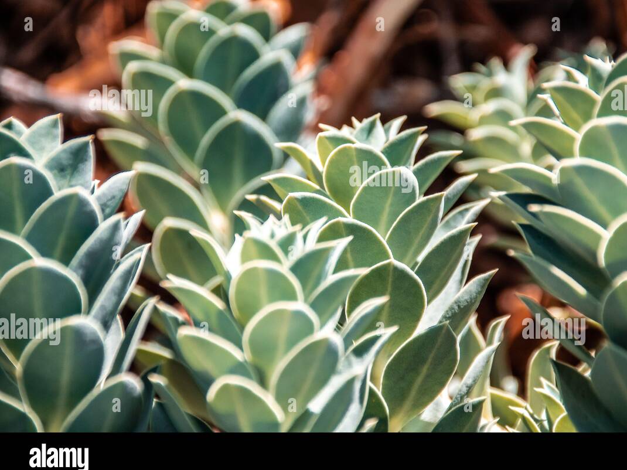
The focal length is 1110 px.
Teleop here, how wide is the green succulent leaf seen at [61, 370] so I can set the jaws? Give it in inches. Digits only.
0.9

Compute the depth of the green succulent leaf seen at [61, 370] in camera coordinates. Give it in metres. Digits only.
0.230

